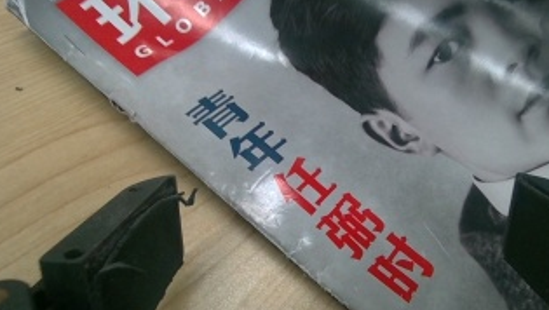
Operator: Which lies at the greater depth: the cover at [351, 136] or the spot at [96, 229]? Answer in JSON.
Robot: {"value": "cover at [351, 136]"}
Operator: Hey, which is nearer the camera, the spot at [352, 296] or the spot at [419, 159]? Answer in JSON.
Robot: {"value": "spot at [352, 296]"}
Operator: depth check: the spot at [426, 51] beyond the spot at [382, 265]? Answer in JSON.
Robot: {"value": true}
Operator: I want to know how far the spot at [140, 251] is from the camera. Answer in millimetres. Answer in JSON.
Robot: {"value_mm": 74}
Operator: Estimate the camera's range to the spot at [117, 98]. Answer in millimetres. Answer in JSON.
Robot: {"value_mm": 144}
